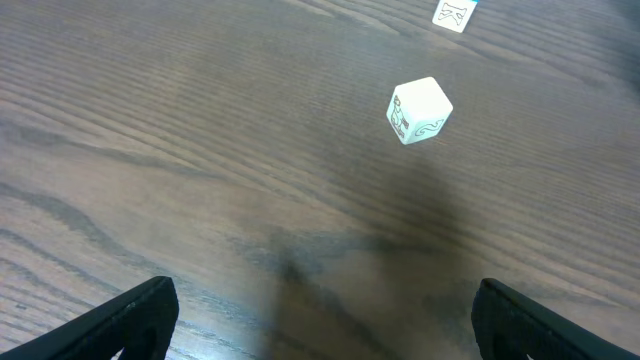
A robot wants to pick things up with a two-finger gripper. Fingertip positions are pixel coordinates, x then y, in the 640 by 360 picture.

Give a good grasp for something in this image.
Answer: [[369, 117], [455, 121]]

